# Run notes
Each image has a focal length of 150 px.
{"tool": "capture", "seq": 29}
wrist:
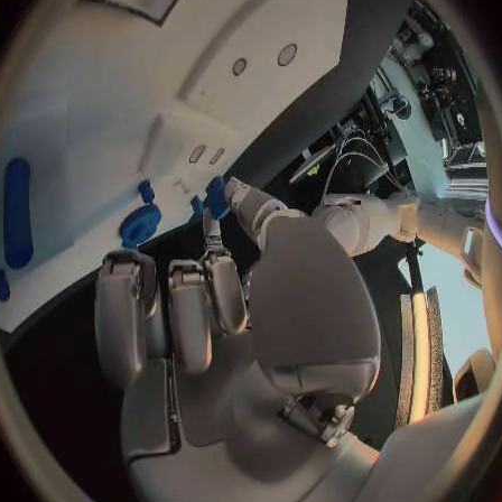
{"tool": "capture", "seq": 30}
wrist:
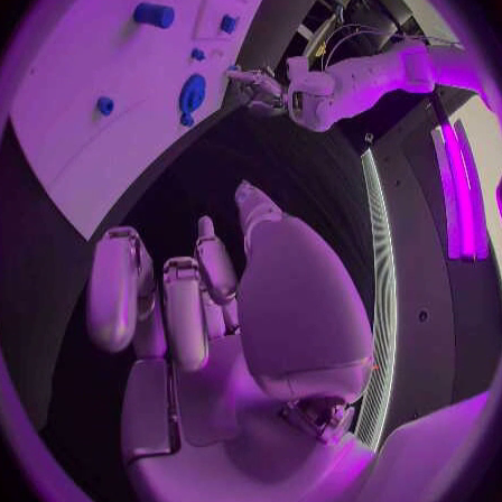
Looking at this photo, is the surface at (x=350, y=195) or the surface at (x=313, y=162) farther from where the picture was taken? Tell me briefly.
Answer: Farther: the surface at (x=350, y=195)
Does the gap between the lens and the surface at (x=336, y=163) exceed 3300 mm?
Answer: Nope
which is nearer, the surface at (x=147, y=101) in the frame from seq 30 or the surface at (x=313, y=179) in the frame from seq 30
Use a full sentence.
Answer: I'd say the surface at (x=147, y=101) in the frame from seq 30.
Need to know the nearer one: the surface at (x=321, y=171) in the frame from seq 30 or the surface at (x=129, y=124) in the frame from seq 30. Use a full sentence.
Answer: The surface at (x=129, y=124) in the frame from seq 30 is in front.
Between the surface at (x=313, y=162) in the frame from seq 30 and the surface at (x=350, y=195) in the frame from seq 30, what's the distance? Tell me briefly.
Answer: roughly 562 mm
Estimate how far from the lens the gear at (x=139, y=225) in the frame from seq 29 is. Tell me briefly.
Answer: Roughly 163 mm.
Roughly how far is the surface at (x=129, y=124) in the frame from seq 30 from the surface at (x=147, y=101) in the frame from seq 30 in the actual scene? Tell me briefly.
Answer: Close to 34 mm.
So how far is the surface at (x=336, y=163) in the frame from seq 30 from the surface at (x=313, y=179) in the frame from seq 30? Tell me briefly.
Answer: I get 631 mm.
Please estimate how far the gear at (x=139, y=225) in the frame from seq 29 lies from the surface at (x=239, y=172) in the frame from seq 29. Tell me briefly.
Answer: Roughly 216 mm.
